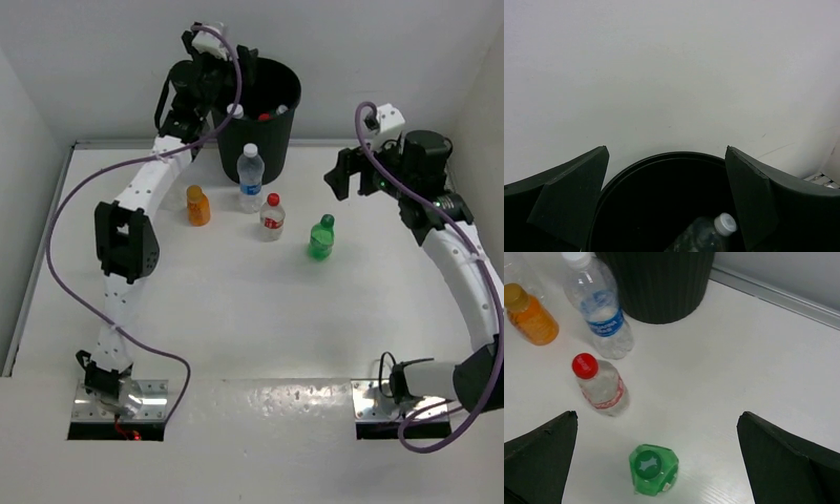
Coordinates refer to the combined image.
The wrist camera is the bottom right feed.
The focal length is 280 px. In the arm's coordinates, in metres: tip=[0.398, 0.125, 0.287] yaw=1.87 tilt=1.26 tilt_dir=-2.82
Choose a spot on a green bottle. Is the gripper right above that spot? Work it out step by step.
Green bottle: pixel (653, 469)
Where the gripper would land: (669, 459)
Error right in the picture: about -0.015 m
Error up in the picture: about -0.014 m
Picture right, in the arm's axes = (cos(yaw), sin(yaw)) = (cos(1.87), sin(1.87)) = (-0.295, 0.956)
Picture up, in the arm's axes = (-sin(yaw), cos(yaw)) = (-0.956, -0.295)
Move = error right * picture right + error up * picture up = -0.015 * (-0.295, 0.956) + (-0.014) * (-0.956, -0.295) = (0.018, -0.010) m
Target = tip + move = (0.398, 0.125) + (0.018, -0.010) = (0.416, 0.115) m
Distance to move = sqrt(0.018^2 + (-0.010)^2) = 0.021 m
Lined up (within 0.02 m)? 0.021 >= 0.02, so no
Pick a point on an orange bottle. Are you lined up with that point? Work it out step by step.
Orange bottle: pixel (530, 315)
Where the gripper would land: (669, 459)
Error right in the picture: about -0.224 m
Error up in the picture: about 0.237 m
Picture right, in the arm's axes = (cos(yaw), sin(yaw)) = (cos(1.87), sin(1.87)) = (-0.295, 0.956)
Picture up, in the arm's axes = (-sin(yaw), cos(yaw)) = (-0.956, -0.295)
Move = error right * picture right + error up * picture up = -0.224 * (-0.295, 0.956) + 0.237 * (-0.956, -0.295) = (-0.160, -0.284) m
Target = tip + move = (0.398, 0.125) + (-0.160, -0.284) = (0.238, -0.159) m
Distance to move = sqrt((-0.160)^2 + (-0.284)^2) = 0.326 m
Lined up (within 0.02 m)? 0.326 >= 0.02, so no
